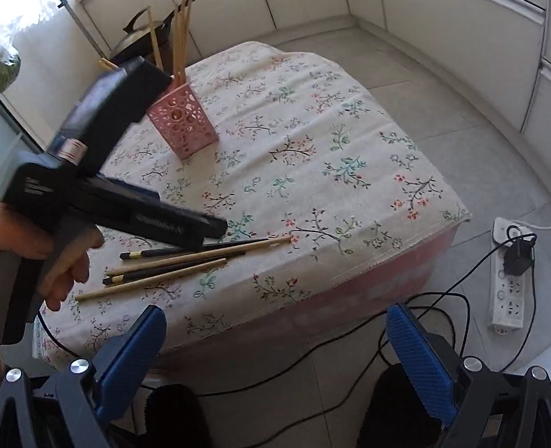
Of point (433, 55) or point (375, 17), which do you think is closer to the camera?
point (433, 55)

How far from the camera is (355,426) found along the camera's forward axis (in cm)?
34.3

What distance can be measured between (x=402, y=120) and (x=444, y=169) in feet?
0.689

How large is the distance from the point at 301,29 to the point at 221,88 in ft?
3.455

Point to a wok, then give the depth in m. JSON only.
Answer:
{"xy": [139, 34], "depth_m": 0.817}

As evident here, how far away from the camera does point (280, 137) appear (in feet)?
1.124

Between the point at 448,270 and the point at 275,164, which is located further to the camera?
the point at 448,270

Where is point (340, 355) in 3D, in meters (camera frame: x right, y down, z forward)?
(0.111, 0.223, 0.419)

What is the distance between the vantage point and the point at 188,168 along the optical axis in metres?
0.372

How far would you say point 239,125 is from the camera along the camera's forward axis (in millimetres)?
391

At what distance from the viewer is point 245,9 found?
1.030 meters

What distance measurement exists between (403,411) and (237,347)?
26.9 cm

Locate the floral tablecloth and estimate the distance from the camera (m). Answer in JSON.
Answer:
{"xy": [317, 147], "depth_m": 0.318}

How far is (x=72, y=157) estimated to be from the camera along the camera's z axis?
0.366ft

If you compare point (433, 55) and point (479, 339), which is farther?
point (433, 55)

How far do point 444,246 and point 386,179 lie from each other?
0.107 meters

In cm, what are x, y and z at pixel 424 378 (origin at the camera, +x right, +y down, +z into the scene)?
(5.0, 5.2, 7.1)

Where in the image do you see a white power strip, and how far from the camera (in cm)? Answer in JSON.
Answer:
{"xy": [505, 279], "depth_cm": 35.6}

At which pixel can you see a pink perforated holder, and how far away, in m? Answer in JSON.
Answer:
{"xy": [184, 119], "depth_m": 0.344}

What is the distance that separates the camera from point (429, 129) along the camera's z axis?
2.074 feet

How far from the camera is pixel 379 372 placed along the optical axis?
38.2 cm
